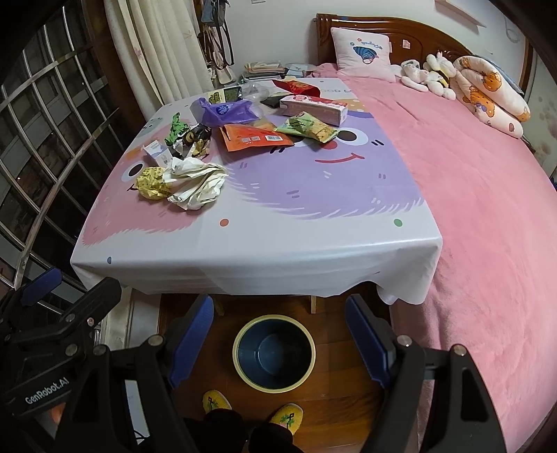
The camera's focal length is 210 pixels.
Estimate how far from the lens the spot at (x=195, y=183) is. 28 centimetres
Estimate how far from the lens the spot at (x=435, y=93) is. 84 centimetres
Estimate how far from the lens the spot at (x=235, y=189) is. 31 centimetres
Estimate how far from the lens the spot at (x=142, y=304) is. 68 centimetres
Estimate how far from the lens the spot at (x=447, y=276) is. 34 centimetres
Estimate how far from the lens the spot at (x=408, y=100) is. 74 centimetres
